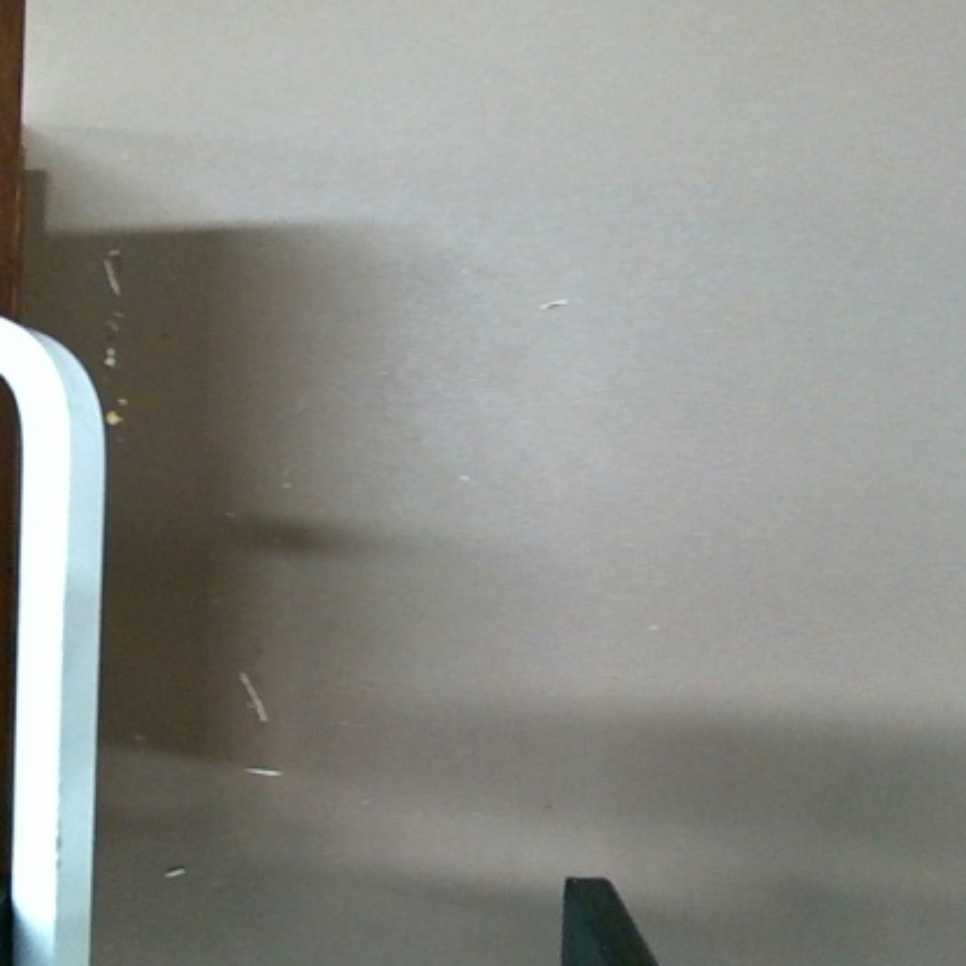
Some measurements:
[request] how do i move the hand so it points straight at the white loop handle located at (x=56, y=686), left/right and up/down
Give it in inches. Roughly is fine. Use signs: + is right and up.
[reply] -1, 2
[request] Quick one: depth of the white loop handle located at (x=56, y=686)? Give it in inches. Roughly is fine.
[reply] 5
